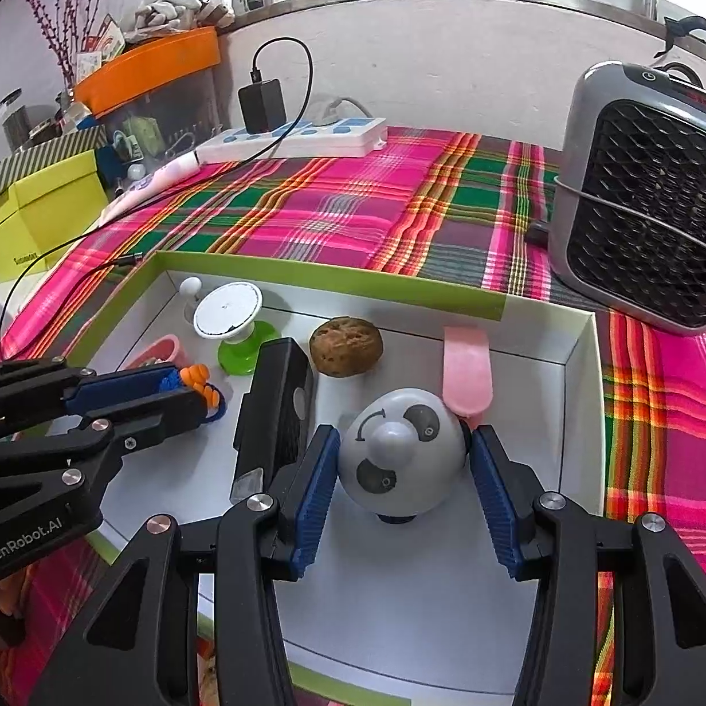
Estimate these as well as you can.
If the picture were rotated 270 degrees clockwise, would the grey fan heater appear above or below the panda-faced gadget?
above
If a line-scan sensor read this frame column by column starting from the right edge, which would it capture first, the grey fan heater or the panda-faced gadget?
the grey fan heater
